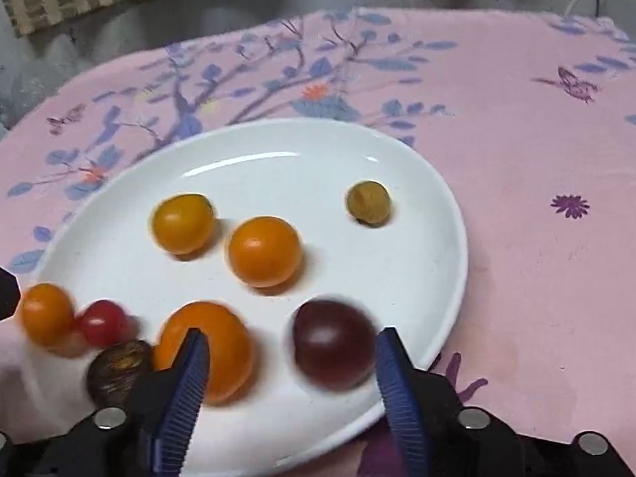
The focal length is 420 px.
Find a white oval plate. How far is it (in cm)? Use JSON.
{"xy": [293, 169], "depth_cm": 29.2}
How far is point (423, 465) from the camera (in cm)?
7.0
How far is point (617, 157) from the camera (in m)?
0.243
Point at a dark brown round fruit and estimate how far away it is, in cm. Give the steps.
Location: (331, 332)
Endpoints: (329, 389), (335, 300)
Span in pixels = sqrt((335 - 329)**2 + (389 - 300)**2) = 89 px
True span ~ 3.6 cm
Distance from the camera = focal length * true span / span in pixels = 420 * 3.6 / 89 = 17.0 cm
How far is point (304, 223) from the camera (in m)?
0.261
